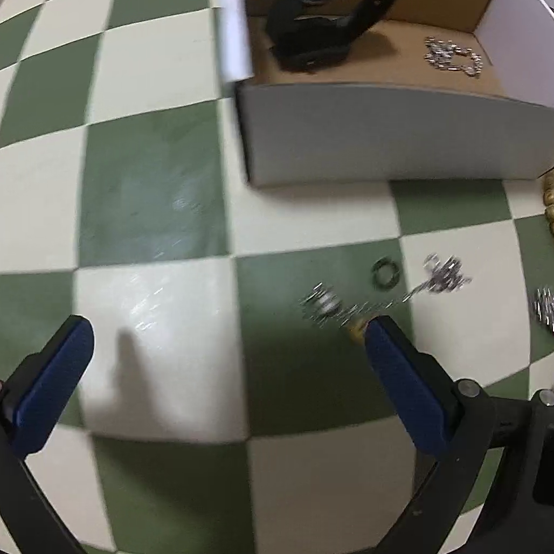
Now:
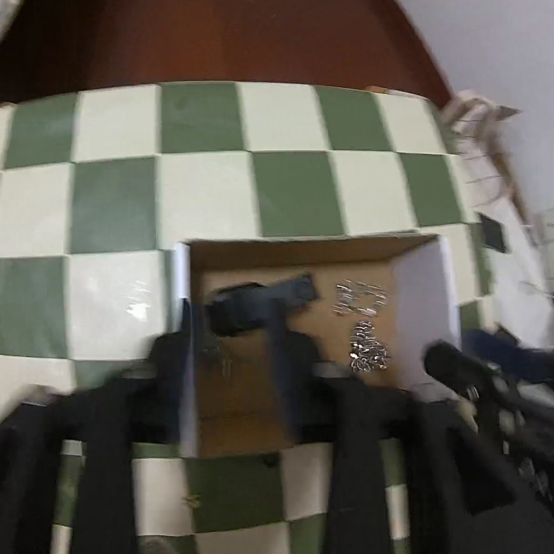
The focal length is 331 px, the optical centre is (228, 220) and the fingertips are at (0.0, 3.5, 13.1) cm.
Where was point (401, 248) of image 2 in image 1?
[481, 9]
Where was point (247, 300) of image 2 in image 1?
out of view
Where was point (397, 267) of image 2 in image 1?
[483, 33]
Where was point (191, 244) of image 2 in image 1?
out of view
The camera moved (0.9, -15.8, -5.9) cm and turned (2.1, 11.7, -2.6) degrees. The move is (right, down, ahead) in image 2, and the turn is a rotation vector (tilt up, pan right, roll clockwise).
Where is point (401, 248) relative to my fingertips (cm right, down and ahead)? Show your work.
Same point in image 1: (481, 9)
Lens distortion: too large to triangulate
Depth ≈ 22.7 cm
Right of the camera ≈ 13.2 cm
Down from the camera ≈ 2.1 cm
Offset = (right, down, depth) − fingertips = (13.2, 2.1, 22.7) − (0.0, 3.5, 13.1) = (13.2, -1.4, 9.6) cm
Between the fingers? no
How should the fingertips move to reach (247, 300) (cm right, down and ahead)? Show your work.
Same point in image 1: out of view, so can't triangulate
Depth ≈ 19.4 cm
Right of the camera = (x − centre x) × depth ÷ focal length = (247 − 228) × 19.4 ÷ 331 = 1.1 cm
Down from the camera = (y − centre y) × depth ÷ focal length = (300 − 220) × 19.4 ÷ 331 = 4.7 cm
Offset = (right, down, depth) − fingertips = (1.1, 4.7, 19.4) − (0.0, 3.5, 13.1) = (1.1, 1.2, 6.3) cm
Between the fingers? no
